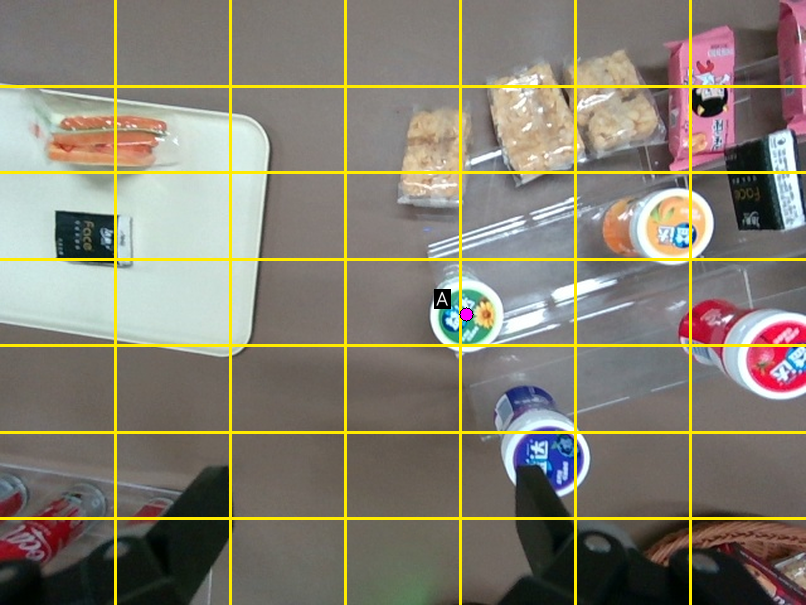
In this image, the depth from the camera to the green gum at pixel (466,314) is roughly 36cm.
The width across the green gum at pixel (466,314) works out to 5cm.
